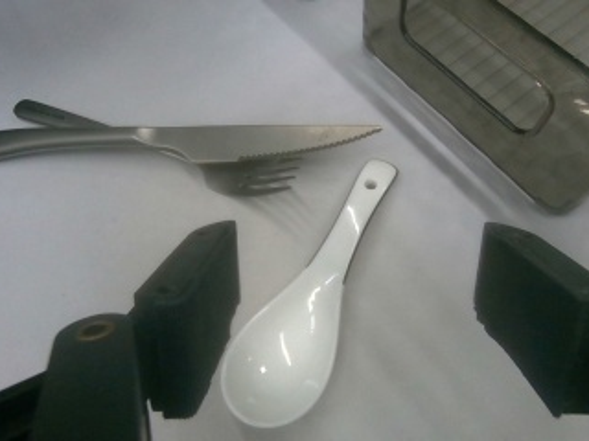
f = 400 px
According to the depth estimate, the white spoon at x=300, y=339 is 168 mm from the camera.
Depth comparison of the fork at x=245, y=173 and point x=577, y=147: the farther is the fork at x=245, y=173.
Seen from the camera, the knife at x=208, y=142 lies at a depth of 208 mm.
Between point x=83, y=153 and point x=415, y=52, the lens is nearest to point x=415, y=52.
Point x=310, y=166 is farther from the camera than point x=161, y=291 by 140 mm.
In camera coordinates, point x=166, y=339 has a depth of 68 mm.
